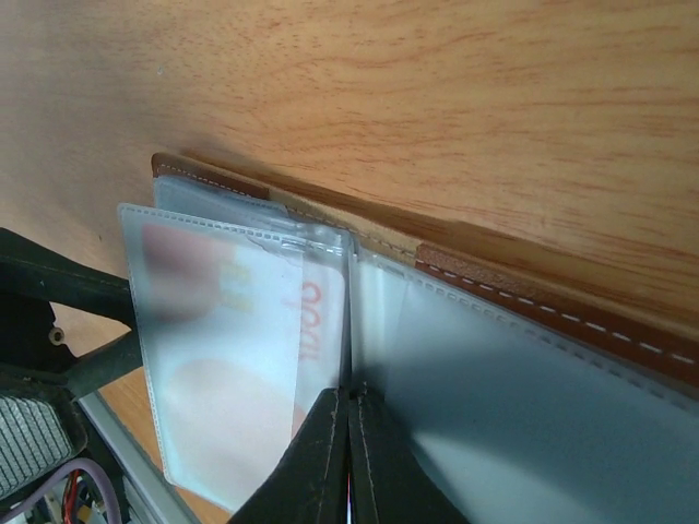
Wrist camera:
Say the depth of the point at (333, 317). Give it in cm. Roughly 9cm from the viewpoint.
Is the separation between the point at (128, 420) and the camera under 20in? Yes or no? Yes.
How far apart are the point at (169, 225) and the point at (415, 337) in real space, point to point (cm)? About 6cm, straight-line.
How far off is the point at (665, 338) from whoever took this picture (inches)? It's 2in away.
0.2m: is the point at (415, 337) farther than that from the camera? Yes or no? No.
